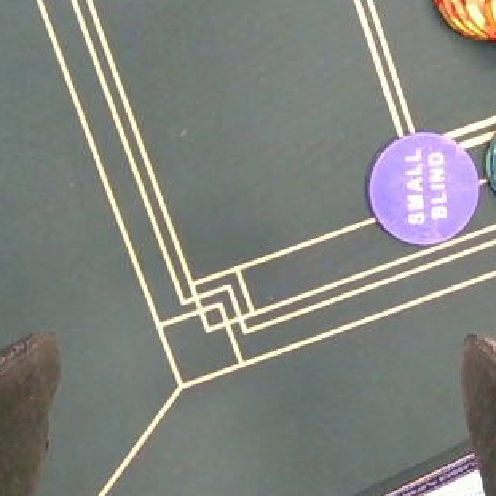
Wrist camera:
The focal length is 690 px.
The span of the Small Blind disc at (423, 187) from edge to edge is 0.05 m.
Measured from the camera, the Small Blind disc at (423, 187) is 0.29 m away.
